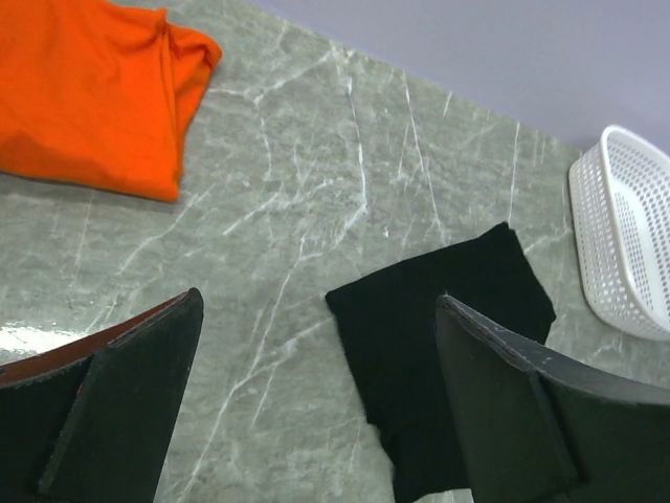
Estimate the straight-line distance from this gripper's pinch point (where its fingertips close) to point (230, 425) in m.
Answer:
0.261

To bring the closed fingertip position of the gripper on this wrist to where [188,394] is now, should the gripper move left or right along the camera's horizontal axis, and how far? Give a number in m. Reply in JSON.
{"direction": "left", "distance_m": 0.119}

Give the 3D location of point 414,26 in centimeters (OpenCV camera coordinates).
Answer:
(11.3, -32.0, 57.2)

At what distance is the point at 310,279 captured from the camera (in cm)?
44.1

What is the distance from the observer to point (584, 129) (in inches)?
29.01

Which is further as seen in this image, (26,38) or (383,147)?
(383,147)

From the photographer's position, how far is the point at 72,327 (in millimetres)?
333

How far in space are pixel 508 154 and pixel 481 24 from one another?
206mm

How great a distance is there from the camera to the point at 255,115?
0.484 m

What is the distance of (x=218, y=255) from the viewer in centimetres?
40.6

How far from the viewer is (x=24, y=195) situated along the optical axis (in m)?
0.350

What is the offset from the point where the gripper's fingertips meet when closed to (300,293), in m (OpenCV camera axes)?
(-0.028, 0.024, 0.281)

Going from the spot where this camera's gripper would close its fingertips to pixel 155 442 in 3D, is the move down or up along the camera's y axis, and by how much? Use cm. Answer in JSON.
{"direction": "down", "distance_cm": 3.4}

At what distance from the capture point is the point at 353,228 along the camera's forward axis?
0.487 m

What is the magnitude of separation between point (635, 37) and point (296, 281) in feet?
1.929

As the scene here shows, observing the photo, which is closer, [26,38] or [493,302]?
[26,38]

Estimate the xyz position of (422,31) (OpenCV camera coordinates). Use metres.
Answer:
(0.126, -0.316, 0.578)

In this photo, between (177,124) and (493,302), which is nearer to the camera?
(177,124)

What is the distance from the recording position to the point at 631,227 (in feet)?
2.464

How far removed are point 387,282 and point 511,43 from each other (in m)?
0.404

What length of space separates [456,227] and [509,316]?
137 mm

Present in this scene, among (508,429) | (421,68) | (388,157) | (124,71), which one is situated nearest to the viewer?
(508,429)

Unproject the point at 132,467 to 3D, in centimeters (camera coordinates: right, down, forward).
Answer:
(-4.9, 5.2, 10.0)

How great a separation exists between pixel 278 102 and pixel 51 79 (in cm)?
24.3

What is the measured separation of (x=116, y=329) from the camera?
0.106 m

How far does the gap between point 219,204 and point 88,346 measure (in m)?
0.345

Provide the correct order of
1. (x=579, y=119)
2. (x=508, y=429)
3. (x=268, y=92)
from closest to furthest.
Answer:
1. (x=508, y=429)
2. (x=268, y=92)
3. (x=579, y=119)
